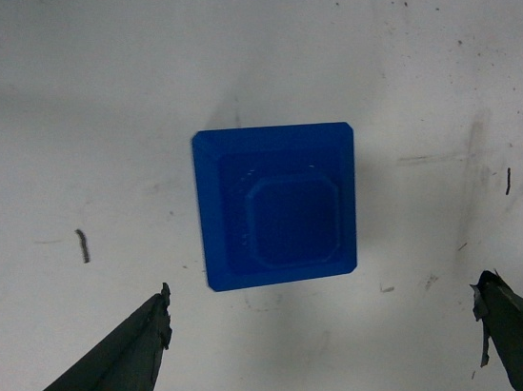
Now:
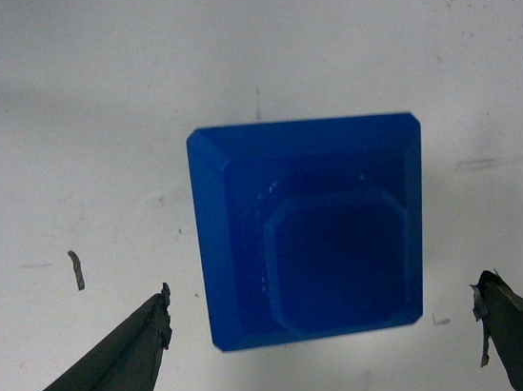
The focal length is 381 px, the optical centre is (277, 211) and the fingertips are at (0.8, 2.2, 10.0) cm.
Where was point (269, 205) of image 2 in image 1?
[248, 184]
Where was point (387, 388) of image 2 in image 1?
[342, 346]
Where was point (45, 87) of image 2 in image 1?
[57, 92]
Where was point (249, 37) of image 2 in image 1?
[230, 54]
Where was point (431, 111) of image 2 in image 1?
[376, 117]
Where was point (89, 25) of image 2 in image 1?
[96, 40]
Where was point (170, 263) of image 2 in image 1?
[164, 239]
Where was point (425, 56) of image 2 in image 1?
[372, 73]
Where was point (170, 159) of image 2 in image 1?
[163, 153]
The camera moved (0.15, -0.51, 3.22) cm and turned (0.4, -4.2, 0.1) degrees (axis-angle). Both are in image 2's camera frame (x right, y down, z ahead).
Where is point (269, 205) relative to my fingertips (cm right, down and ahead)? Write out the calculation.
Same point in image 1: (248, 184)
Lens distortion: small
With the camera's turn undone = (248, 184) rotated by (-0.4, 4.2, -0.1) degrees = (276, 187)
Disparity in y = 187 - 205 = -18 px
Pixels from centre = 187 - 211 = -24 px
Depth = (focal length × move down - pixels from centre × move ahead) / disparity = (381 × (-0.51) - (-24) × 3.22) / (-18) = (-194.31 - (-77.28)) / (-18) = -117.03 / (-18) = 6.5 cm
Right of the camera = (x - centre x) × depth / focal length = (269 - 277) × 6.5 / 381 = -0.1 cm
Down from the camera = (y - centre y) × depth / focal length = (205 - 211) × 6.5 / 381 = -0.1 cm
From the fingertips = (right, down, depth) - fingertips = (-0.1, -0.1, 6.5) - (0.8, 2.2, 10.0) = (-0.9, -2.3, -3.5) cm
Between the fingers? no
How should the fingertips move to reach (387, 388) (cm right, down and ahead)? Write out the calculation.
Same point in image 1: (342, 346)
Lens distortion: small
With the camera's turn undone = (342, 346) rotated by (-0.4, 4.2, -0.1) degrees = (372, 351)
Disparity in y = 351 - 388 = -37 px
Pixels from centre = 351 - 211 = 140 px
Depth = (focal length × move down - pixels from centre × move ahead) / disparity = (381 × (-0.51) - 140 × 3.22) / (-37) = (-194.31 - 450.8) / (-37) = -645.11 / (-37) = 17.4 cm
Right of the camera = (x - centre x) × depth / focal length = (387 - 277) × 17.4 / 381 = 5.0 cm
Down from the camera = (y - centre y) × depth / focal length = (388 - 211) × 17.4 / 381 = 8.1 cm
From the fingertips = (right, down, depth) - fingertips = (5.0, 8.1, 17.4) - (0.8, 2.2, 10.0) = (4.2, 5.9, 7.4) cm
Between the fingers? no
